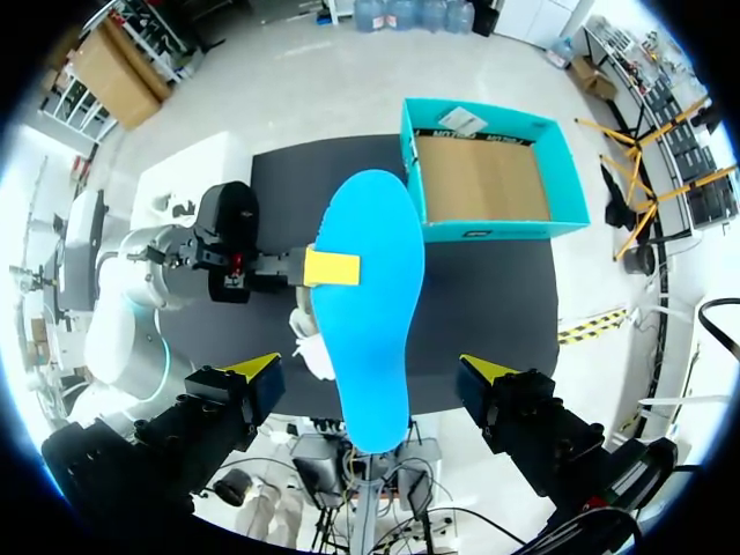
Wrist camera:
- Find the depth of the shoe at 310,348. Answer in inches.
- Approximately 18.6in.
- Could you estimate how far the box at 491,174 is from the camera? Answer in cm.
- Maybe 53.9cm.
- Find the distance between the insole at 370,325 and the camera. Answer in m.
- I'd estimate 0.182m.
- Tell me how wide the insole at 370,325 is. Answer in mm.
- Something like 78mm.
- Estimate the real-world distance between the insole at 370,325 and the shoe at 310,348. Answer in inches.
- ~13.2in
